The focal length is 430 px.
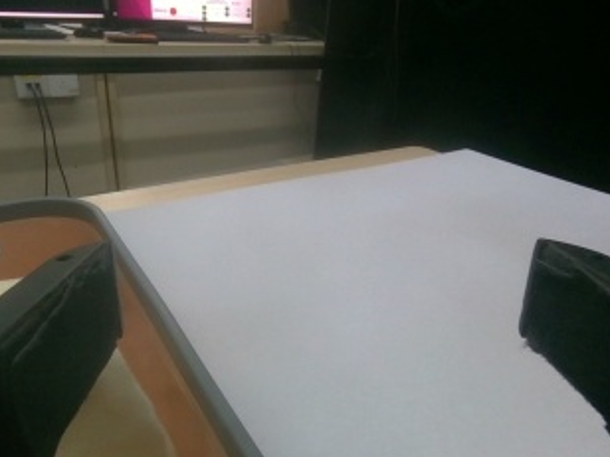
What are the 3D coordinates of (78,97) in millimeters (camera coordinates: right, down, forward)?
(-701, -404, 1280)

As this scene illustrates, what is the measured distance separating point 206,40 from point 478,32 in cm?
88.8

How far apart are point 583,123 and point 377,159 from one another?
1.496ft

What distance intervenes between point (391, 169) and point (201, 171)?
3.898ft

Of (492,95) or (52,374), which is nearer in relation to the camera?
(52,374)

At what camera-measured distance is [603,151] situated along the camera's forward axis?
0.851 meters

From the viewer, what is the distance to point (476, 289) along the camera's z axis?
1.218 feet

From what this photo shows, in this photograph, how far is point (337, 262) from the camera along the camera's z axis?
1.272ft

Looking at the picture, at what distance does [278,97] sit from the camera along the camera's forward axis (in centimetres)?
177.9

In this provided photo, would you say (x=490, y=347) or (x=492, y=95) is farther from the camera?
(x=492, y=95)

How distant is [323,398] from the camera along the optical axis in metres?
0.249

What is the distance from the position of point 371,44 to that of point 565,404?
1.406 meters

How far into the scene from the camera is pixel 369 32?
1.465 m

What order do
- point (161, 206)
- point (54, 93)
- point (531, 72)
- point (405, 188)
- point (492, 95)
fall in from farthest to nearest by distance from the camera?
1. point (54, 93)
2. point (492, 95)
3. point (531, 72)
4. point (405, 188)
5. point (161, 206)

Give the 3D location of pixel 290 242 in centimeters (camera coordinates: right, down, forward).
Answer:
(-1.5, 1.3, 41.1)

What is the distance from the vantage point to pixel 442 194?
0.563 metres

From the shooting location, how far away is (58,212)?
242 millimetres

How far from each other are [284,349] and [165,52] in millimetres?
1305

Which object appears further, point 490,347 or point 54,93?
point 54,93

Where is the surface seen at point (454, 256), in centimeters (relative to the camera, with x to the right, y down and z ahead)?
(14.1, 2.6, 41.9)

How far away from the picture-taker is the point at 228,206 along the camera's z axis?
472mm

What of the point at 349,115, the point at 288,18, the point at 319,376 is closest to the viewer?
the point at 319,376

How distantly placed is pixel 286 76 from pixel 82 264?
1792mm
